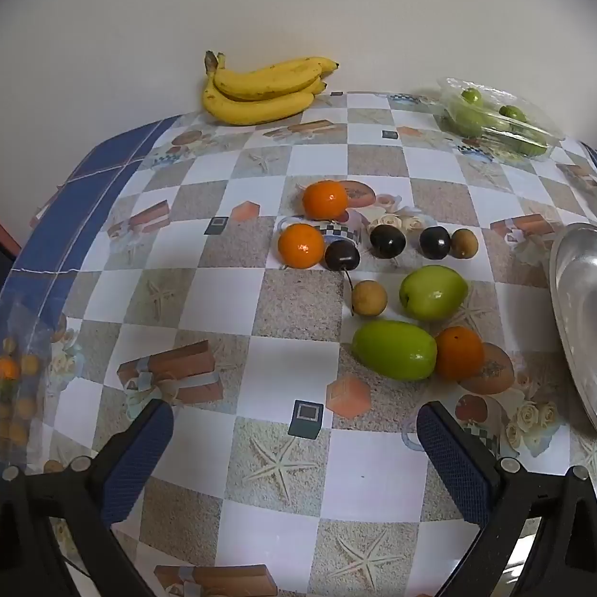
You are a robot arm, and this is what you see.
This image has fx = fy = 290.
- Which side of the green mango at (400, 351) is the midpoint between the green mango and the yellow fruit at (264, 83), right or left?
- Left.
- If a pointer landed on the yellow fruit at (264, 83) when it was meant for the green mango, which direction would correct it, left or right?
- Right.
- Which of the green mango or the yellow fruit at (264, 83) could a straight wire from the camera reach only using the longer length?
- The yellow fruit.
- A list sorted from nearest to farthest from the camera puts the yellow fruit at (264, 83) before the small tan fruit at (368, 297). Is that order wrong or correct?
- Wrong.
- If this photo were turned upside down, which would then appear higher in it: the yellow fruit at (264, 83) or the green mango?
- The green mango.
